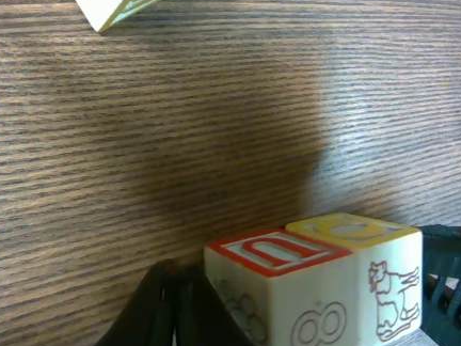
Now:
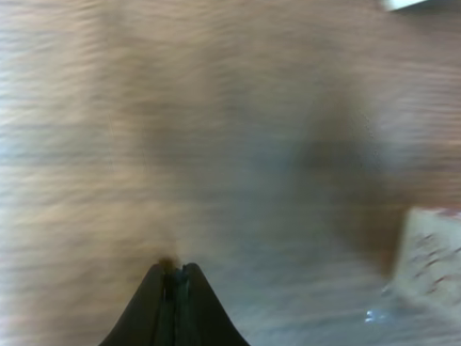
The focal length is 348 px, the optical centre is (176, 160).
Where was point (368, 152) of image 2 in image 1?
[128, 199]
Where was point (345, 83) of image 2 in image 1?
[68, 128]
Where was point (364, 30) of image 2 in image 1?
[78, 59]
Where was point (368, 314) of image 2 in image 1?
out of view
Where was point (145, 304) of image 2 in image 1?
on the gripper
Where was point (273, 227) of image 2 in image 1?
[14, 326]
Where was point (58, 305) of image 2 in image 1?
out of view
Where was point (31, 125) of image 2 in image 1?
out of view
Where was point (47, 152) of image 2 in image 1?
out of view
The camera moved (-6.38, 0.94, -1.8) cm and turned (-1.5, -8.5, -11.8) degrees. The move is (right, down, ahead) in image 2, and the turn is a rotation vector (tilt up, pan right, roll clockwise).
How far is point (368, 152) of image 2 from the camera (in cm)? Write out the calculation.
Match in image 1: (128, 199)
Lens distortion: small
Without the rotation = (128, 199) rotated by (1.5, 8.5, 11.8) degrees = (174, 184)
Disparity in x = 174 - 368 = -194 px
Pixels from centre = 174 - 176 = -2 px
Depth = (focal length * move right - pixels from centre * move ahead) / disparity = (348 * (-6.38) - (-2) * (-1.8)) / (-194) = (-2220.24 - 3.6) / (-194) = -2223.84 / (-194) = 11.5 cm
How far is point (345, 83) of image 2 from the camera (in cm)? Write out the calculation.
Match in image 1: (68, 128)
Lens distortion: small
Without the rotation = (68, 128) rotated by (1.5, 8.5, 11.8) degrees = (131, 104)
Disparity in x = 131 - 345 = -214 px
Pixels from centre = 131 - 176 = -45 px
Depth = (focal length * move right - pixels from centre * move ahead) / disparity = (348 * (-6.38) - (-45) * (-1.8)) / (-214) = (-2220.24 - 81) / (-214) = -2301.24 / (-214) = 10.8 cm
